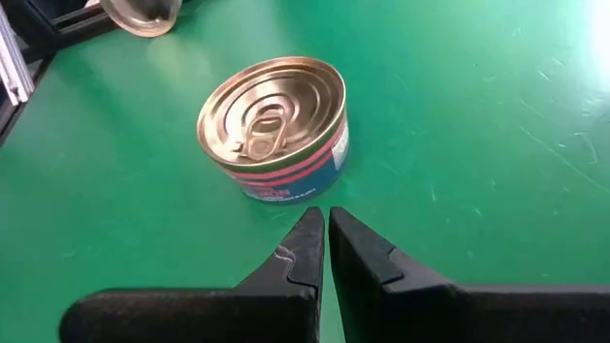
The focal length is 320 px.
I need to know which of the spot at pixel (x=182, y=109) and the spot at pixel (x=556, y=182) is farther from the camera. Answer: the spot at pixel (x=182, y=109)
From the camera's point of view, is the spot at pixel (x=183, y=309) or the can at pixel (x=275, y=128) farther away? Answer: the can at pixel (x=275, y=128)
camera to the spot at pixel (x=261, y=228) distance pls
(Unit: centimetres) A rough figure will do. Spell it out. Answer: eighteen centimetres
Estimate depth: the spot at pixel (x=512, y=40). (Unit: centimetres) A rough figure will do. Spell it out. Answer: twenty-two centimetres
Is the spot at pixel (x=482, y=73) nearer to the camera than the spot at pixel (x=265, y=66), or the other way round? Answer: the spot at pixel (x=265, y=66)
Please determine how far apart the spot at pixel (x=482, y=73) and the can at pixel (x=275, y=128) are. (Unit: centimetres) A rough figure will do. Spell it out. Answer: fifteen centimetres
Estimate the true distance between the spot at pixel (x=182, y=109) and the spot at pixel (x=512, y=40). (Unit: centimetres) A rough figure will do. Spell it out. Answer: twenty-six centimetres
